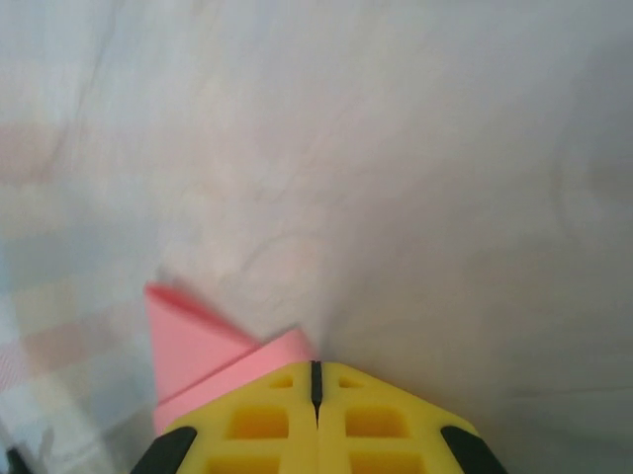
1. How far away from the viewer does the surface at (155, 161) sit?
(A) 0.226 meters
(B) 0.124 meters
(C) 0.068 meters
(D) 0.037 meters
B
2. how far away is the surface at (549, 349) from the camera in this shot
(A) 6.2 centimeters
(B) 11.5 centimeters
A
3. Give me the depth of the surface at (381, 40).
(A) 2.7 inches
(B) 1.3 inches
A
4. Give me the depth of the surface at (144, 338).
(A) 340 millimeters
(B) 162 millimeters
B
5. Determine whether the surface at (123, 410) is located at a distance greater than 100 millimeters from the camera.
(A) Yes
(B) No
A
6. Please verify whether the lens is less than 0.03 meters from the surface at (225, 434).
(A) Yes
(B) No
B
